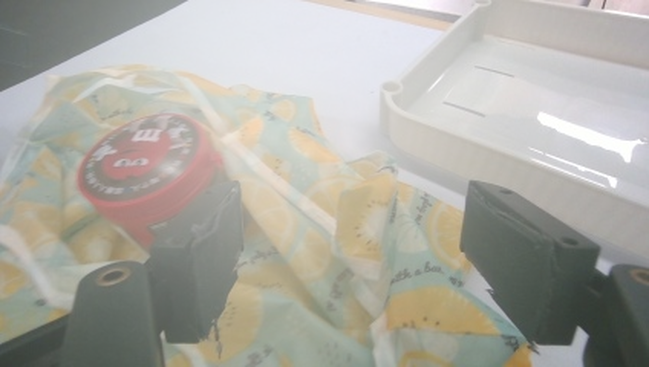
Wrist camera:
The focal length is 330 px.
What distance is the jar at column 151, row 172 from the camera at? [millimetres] 156 mm.
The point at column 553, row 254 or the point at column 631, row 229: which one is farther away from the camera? The point at column 631, row 229.
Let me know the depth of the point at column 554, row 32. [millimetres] 301 mm.
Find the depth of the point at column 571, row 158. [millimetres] 228 mm.
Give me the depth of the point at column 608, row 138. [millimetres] 236 mm.
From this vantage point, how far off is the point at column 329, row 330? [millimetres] 144 mm.
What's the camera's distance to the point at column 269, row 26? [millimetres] 403 mm.
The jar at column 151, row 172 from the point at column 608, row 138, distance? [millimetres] 298 mm.
